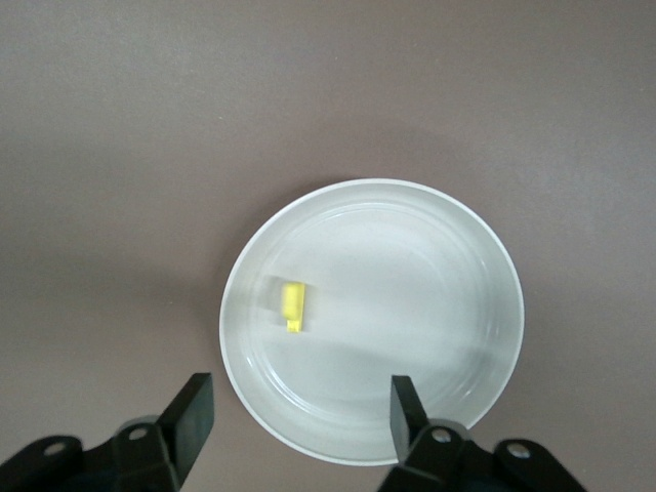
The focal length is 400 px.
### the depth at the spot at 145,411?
approx. 28.9cm

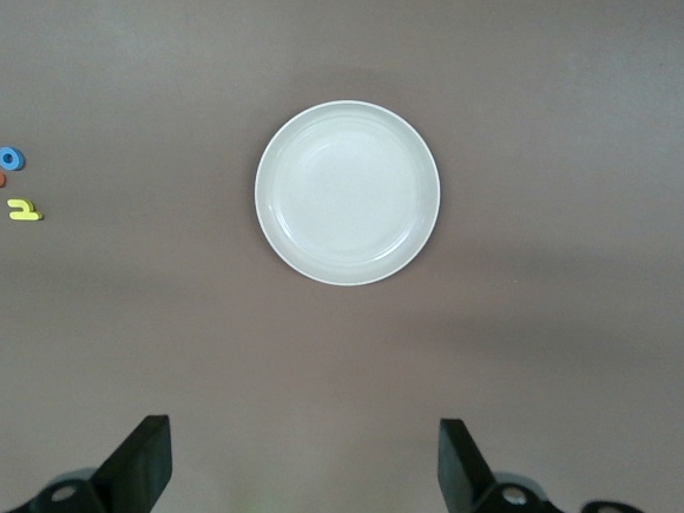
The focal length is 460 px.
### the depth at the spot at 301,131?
approx. 48.7cm

